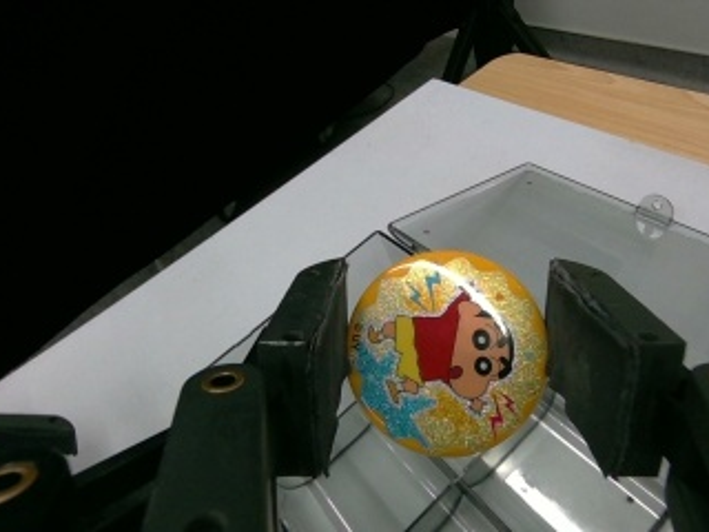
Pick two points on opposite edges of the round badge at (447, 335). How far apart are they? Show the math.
True span ≈ 3.9 cm
Endpoints: (447, 251), (447, 455)
Span in pixels = 455 - 251 = 204 px
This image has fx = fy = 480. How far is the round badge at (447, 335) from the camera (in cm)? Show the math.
Distance from the camera = focal length * true span / span in pixels = 480 * 3.9 / 204 = 9.2 cm
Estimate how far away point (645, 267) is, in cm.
25.7
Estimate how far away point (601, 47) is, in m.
1.38
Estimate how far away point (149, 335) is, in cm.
32.9
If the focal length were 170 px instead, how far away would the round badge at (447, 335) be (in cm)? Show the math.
Distance from the camera = focal length * true span / span in pixels = 170 * 3.9 / 204 = 3.2 cm
